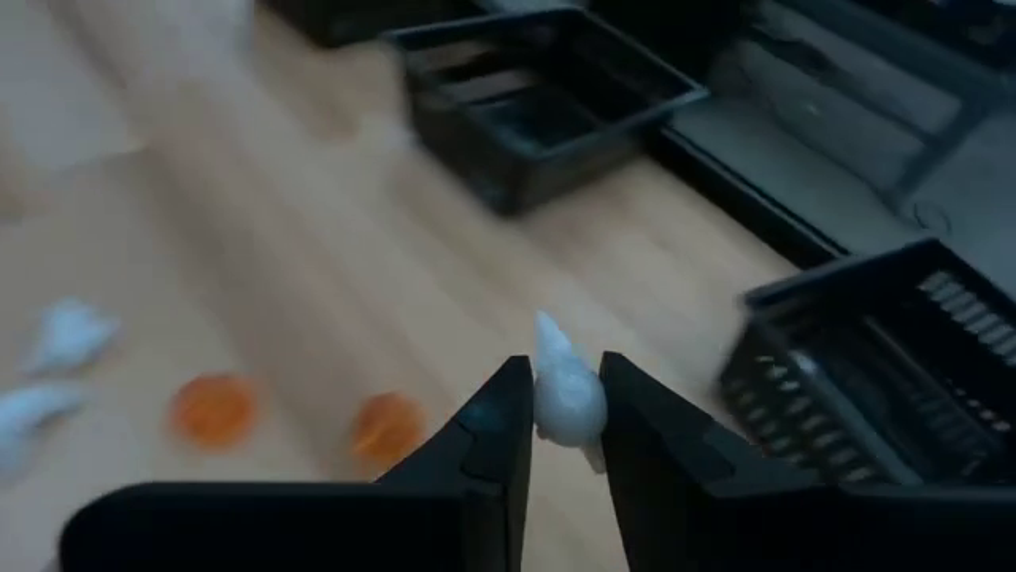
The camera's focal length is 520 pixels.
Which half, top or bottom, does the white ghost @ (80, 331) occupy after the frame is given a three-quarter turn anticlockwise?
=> top
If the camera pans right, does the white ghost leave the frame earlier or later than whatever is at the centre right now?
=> earlier
